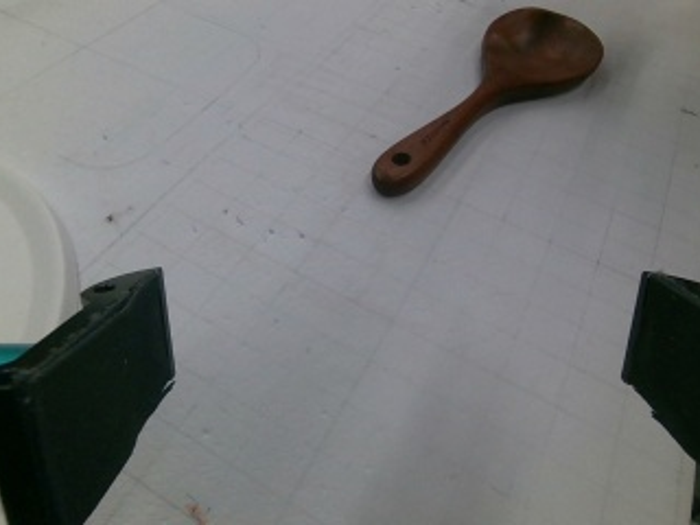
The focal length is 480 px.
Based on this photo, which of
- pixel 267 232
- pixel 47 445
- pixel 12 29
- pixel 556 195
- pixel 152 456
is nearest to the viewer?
pixel 47 445

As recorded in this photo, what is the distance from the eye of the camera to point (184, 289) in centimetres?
20.1

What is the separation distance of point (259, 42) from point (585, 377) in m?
0.273

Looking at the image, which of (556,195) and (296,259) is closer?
(296,259)

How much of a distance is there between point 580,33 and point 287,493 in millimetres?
332

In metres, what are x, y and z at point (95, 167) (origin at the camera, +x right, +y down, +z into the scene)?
(-0.128, -0.048, 0.237)

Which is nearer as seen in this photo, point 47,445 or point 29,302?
point 47,445

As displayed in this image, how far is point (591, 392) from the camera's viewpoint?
18.8cm

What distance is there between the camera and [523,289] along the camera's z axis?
0.213 meters

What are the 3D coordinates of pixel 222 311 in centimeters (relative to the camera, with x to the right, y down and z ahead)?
(-5.3, 2.0, 19.6)

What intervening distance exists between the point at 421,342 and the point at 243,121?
0.159 m

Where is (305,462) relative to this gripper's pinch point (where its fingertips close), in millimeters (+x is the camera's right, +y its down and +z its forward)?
(-25, 62, 51)

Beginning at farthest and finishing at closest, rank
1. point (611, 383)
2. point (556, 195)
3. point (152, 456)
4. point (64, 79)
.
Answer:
point (64, 79), point (556, 195), point (611, 383), point (152, 456)

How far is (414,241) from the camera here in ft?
0.737

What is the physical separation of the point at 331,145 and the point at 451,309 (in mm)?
113

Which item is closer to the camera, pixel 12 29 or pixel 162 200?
pixel 162 200

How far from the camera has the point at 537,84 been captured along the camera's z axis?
28.2 cm

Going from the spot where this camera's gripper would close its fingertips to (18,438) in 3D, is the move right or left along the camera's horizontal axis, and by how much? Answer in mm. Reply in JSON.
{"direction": "left", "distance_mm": 47}

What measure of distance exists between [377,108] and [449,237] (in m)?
0.099

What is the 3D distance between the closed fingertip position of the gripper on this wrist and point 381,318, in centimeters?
8.8

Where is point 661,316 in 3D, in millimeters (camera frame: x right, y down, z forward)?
(60, 10, 90)

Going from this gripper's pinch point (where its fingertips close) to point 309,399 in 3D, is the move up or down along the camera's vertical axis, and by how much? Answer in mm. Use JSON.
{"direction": "down", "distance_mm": 44}

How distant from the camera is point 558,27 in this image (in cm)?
32.1

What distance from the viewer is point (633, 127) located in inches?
11.30

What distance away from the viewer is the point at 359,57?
1.013 ft

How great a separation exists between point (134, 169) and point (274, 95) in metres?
0.092

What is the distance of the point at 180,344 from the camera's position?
0.186m
